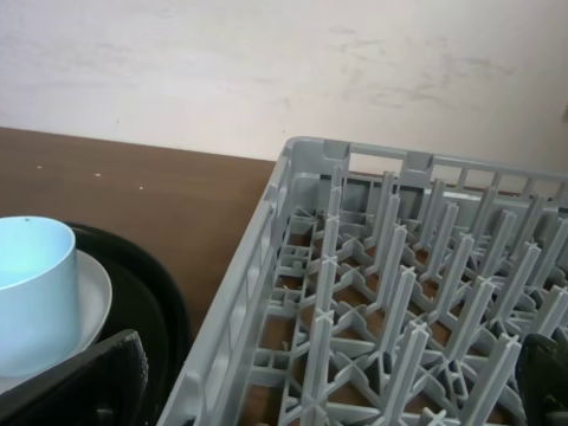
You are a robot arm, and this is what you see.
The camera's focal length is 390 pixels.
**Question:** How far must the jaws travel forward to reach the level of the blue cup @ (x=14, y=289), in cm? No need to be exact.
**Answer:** Depth-wise, along the approach, the blue cup @ (x=14, y=289) lies in front of the fingers by 10 centimetres.

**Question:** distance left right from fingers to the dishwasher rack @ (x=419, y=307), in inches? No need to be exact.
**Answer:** Lining my fingers up with the dishwasher rack @ (x=419, y=307) takes a sideways move of 3 inches to the right.

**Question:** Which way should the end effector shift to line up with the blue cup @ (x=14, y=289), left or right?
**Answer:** Aligning the TCP with the blue cup @ (x=14, y=289) requires a shift to the left.

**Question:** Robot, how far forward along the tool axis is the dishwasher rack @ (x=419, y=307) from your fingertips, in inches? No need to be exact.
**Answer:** To be level with the dishwasher rack @ (x=419, y=307), the gripper must still advance 8 inches.

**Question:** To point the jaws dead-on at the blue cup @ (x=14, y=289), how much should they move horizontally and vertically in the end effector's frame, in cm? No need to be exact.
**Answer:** The sideways and vertical offset from the gripper's axis to the blue cup @ (x=14, y=289) is 17 centimetres to the left and 5 centimetres down.

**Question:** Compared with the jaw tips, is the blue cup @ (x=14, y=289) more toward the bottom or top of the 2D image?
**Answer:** The blue cup @ (x=14, y=289) is closer to the top edge than the jaw tips.

